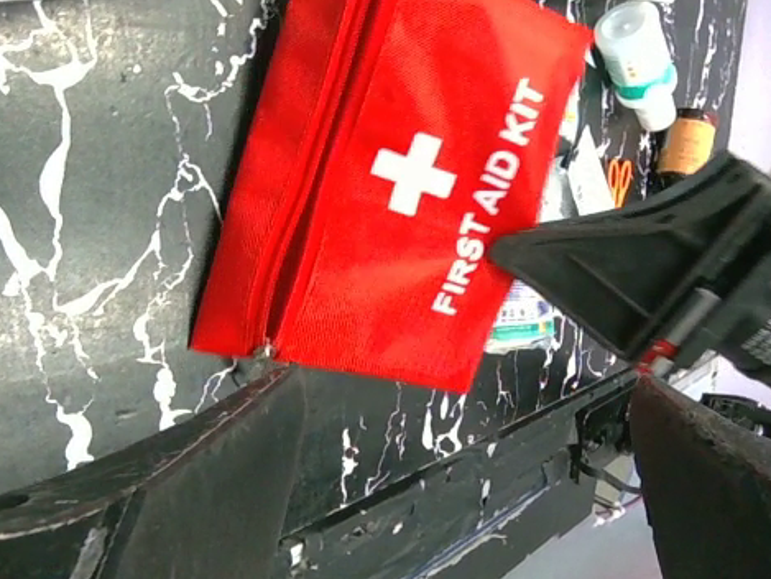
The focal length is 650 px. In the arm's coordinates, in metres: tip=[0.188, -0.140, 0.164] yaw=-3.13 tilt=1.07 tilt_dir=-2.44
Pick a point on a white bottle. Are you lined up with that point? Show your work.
White bottle: at (632, 38)
Spot straight below the gripper: (134, 283)
Gap right in the picture ~ 0.341 m
Gap up in the picture ~ 0.110 m
Picture right, in the arm's axes = (cos(yaw), sin(yaw)) = (cos(-3.13), sin(-3.13)) = (-1.000, -0.012)
Picture up, in the arm's axes = (-sin(yaw), cos(yaw)) = (0.012, -1.000)
Move = gap right * picture right + gap up * picture up = 0.341 * (-1.000, -0.012) + 0.110 * (0.012, -1.000) = (-0.340, -0.114) m
Target = tip + move = (0.188, -0.140) + (-0.340, -0.114) = (-0.152, -0.254) m
Length of the move = sqrt((-0.340)**2 + (-0.114)**2) = 0.359 m
Lined up (within 0.02 m)? 0.359 >= 0.02, so no
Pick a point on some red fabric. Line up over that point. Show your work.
Red fabric: at (405, 53)
Spot straight below the gripper: (134, 283)
Gap right in the picture ~ 0.095 m
Gap up in the picture ~ 0.082 m
Picture right, in the arm's axes = (cos(yaw), sin(yaw)) = (cos(-3.13), sin(-3.13)) = (-1.000, -0.012)
Picture up, in the arm's axes = (-sin(yaw), cos(yaw)) = (0.012, -1.000)
Move = gap right * picture right + gap up * picture up = 0.095 * (-1.000, -0.012) + 0.082 * (0.012, -1.000) = (-0.094, -0.083) m
Target = tip + move = (0.188, -0.140) + (-0.094, -0.083) = (0.094, -0.223) m
Length of the move = sqrt((-0.094)**2 + (-0.083)**2) = 0.125 m
Lined up to begin with (within 0.02 m)? 0.125 >= 0.02, so no
